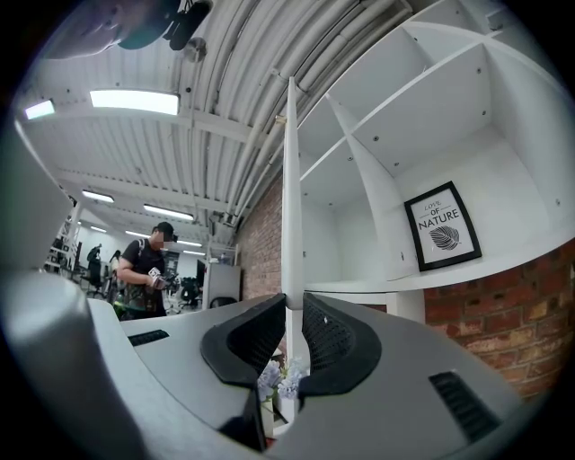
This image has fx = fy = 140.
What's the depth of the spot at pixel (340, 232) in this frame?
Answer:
53 cm
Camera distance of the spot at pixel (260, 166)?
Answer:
149 cm
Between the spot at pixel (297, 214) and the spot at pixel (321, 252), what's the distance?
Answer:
36 cm
